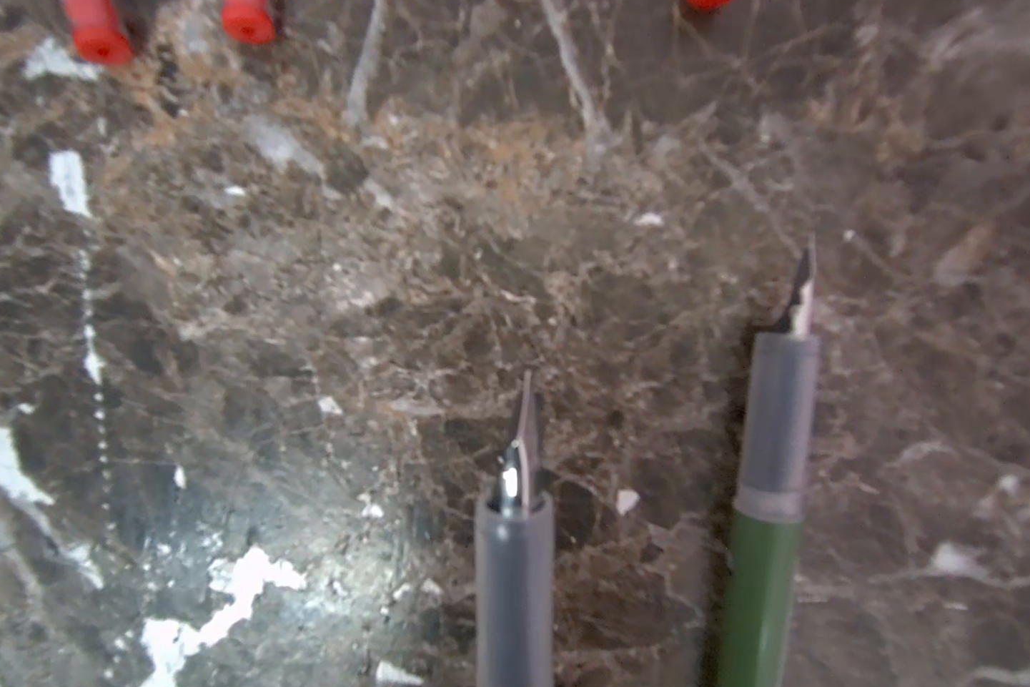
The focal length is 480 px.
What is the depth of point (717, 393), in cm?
9.3
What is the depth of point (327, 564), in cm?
10.1
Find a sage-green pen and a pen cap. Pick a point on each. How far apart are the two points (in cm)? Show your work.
Sage-green pen: at (769, 500), depth ≈ 8.7 cm
Pen cap: at (783, 375), depth ≈ 8.4 cm
Gap across the image ≈ 2.1 cm
Depth gap = 8.7 - 8.4 = 0.3 cm
Total distance = √(gap across the image² + depth gap²) = √(2.1² + 0.3²) = 2.1 cm
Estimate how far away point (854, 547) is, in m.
0.097
